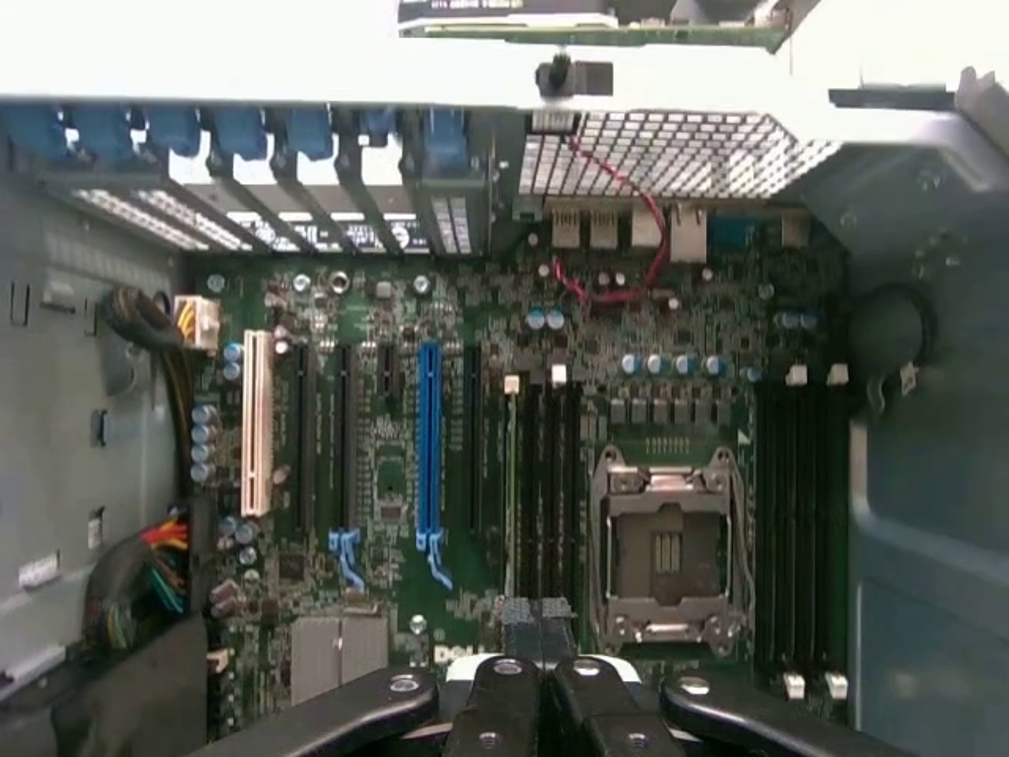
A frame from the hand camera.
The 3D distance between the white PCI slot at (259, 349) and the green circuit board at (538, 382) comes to 13.3 centimeters.
